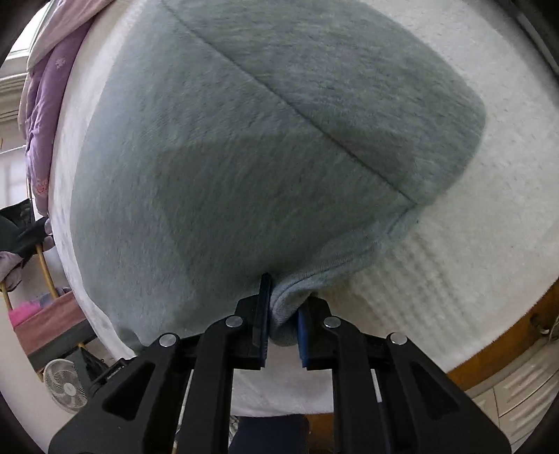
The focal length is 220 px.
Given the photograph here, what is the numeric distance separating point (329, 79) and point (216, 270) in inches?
4.62

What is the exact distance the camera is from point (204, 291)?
0.422 feet

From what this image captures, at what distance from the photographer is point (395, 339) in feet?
0.199

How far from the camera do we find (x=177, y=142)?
10.5 cm

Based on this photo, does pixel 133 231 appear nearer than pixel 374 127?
No

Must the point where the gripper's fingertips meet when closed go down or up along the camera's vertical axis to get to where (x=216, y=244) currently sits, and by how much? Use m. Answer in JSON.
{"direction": "up", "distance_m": 0.027}

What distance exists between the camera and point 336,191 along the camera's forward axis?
94mm

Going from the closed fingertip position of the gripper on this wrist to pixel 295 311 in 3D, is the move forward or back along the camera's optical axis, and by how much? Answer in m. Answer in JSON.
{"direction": "back", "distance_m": 0.038}

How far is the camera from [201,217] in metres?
0.113

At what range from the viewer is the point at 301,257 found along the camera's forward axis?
0.105 meters

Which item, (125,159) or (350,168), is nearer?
(350,168)

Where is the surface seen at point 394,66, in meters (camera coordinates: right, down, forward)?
(0.053, -0.075, 0.068)

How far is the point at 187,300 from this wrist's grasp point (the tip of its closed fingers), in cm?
6.7

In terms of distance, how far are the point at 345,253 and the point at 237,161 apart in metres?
0.068

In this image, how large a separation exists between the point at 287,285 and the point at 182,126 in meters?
0.100

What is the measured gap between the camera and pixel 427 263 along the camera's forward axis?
3.51 inches

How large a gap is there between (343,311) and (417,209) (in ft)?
0.225

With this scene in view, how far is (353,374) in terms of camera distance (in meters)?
0.046

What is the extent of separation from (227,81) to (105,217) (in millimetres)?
145

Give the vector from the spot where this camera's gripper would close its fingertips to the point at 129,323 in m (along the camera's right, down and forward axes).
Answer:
(-0.158, 0.065, 0.041)

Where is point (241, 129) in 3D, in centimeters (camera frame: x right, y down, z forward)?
(-1.8, -4.8, 9.6)

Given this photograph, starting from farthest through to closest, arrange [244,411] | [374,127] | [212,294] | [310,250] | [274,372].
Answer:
[244,411] > [274,372] > [212,294] > [310,250] > [374,127]

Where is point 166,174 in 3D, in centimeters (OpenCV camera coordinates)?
(-6.6, -3.1, 11.2)

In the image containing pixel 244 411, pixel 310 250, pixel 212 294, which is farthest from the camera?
pixel 244 411

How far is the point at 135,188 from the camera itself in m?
0.122

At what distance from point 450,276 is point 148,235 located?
187 millimetres

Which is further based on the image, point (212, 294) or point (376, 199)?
point (212, 294)
